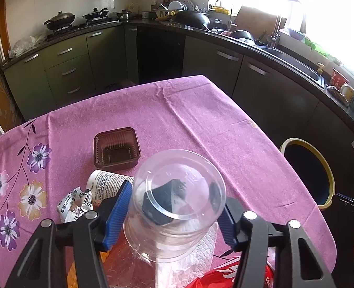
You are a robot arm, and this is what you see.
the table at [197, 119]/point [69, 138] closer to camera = point [69, 138]
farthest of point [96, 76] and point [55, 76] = point [96, 76]
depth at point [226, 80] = 78 centimetres
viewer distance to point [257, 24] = 80 centimetres
